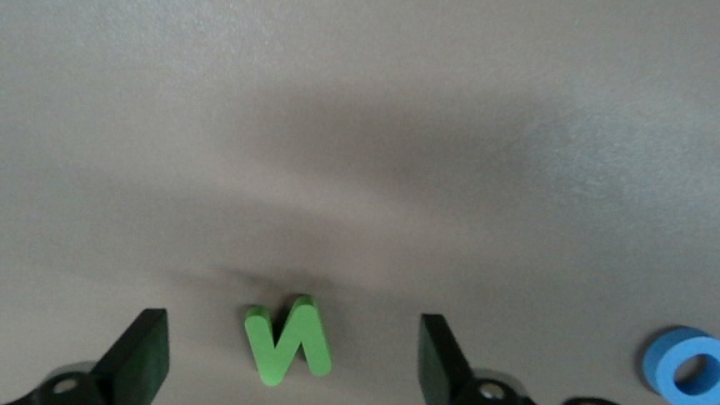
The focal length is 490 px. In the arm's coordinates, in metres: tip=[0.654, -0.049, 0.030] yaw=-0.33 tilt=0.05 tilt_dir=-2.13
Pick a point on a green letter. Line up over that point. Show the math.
Green letter: at (274, 358)
Where the gripper would land: (298, 305)
Gap right in the picture ~ -0.010 m
Gap up in the picture ~ -0.023 m
Picture right, in the arm's axes = (cos(yaw), sin(yaw)) = (cos(-0.33), sin(-0.33)) = (0.946, -0.324)
Picture up, in the arm's axes = (-sin(yaw), cos(yaw)) = (0.324, 0.946)
Move = gap right * picture right + gap up * picture up = -0.010 * (0.946, -0.324) + (-0.023) * (0.324, 0.946) = (-0.017, -0.019) m
New position = tip + move = (0.654, -0.049) + (-0.017, -0.019) = (0.637, -0.068) m
Distance to move = sqrt((-0.017)**2 + (-0.019)**2) = 0.025 m
Lined up to begin with (within 0.02 m)? 0.025 >= 0.02, so no
